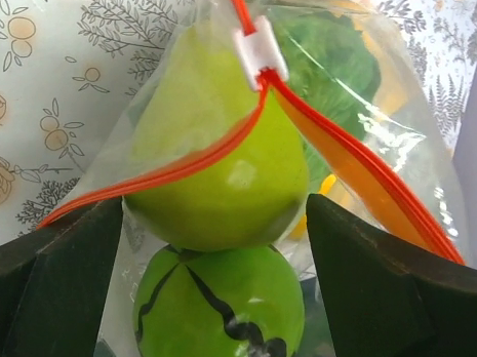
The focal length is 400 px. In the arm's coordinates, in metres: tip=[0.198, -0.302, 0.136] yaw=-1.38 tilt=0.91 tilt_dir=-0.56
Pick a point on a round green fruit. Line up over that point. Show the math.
Round green fruit: at (220, 325)
Where the gripper would land: (212, 203)
Error right in the image ≈ -0.004 m
Error up in the image ≈ -0.047 m
Image right, in the arm's axes = (cos(yaw), sin(yaw)) = (cos(-1.38), sin(-1.38)) = (0.190, -0.982)
Image up, in the arm's axes = (-sin(yaw), cos(yaw)) = (0.982, 0.190)
Move = error right * image right + error up * image up = -0.004 * (0.190, -0.982) + (-0.047) * (0.982, 0.190) = (-0.047, -0.005) m
Target = tip + move = (0.198, -0.302) + (-0.047, -0.005) = (0.151, -0.307) m
Length of the move = sqrt((-0.047)^2 + (-0.005)^2) = 0.047 m
Lined up to begin with (within 0.02 m)? 0.047 >= 0.02, so no
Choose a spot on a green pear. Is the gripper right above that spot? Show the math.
Green pear: at (230, 201)
Where the gripper would land: (212, 203)
Error right in the image ≈ -0.001 m
Error up in the image ≈ 0.003 m
Image right, in the arm's axes = (cos(yaw), sin(yaw)) = (cos(-1.38), sin(-1.38)) = (0.190, -0.982)
Image up, in the arm's axes = (-sin(yaw), cos(yaw)) = (0.982, 0.190)
Move = error right * image right + error up * image up = -0.001 * (0.190, -0.982) + 0.003 * (0.982, 0.190) = (0.003, 0.002) m
Target = tip + move = (0.198, -0.302) + (0.003, 0.002) = (0.201, -0.300) m
Length of the move = sqrt(0.003^2 + 0.002^2) = 0.004 m
Lined up (within 0.02 m)? 0.004 < 0.02, so yes
